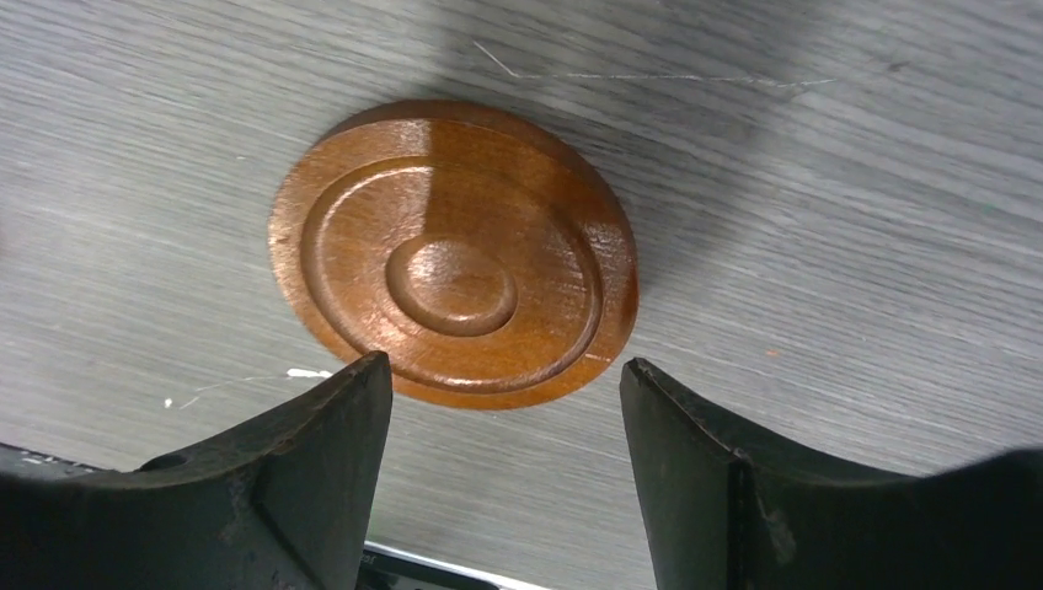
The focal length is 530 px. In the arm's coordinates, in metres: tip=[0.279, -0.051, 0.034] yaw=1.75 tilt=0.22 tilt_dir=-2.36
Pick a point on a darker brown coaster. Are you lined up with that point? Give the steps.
Darker brown coaster: at (454, 258)
Going straight down, the gripper lands at: (512, 323)
Offset right in the picture ≈ -0.016 m
Offset up in the picture ≈ 0.021 m
Picture right, in the arm's axes = (cos(yaw), sin(yaw)) = (cos(1.75), sin(1.75)) = (-0.178, 0.984)
Picture up, in the arm's axes = (-sin(yaw), cos(yaw)) = (-0.984, -0.178)
Move = offset right × picture right + offset up × picture up = -0.016 × (-0.178, 0.984) + 0.021 × (-0.984, -0.178) = (-0.018, -0.019) m
Target = tip + move = (0.279, -0.051) + (-0.018, -0.019) = (0.261, -0.070) m
Length of the move = √((-0.018)² + (-0.019)²) = 0.026 m
Lined up (within 0.02 m)? 0.026 ≥ 0.02, so no
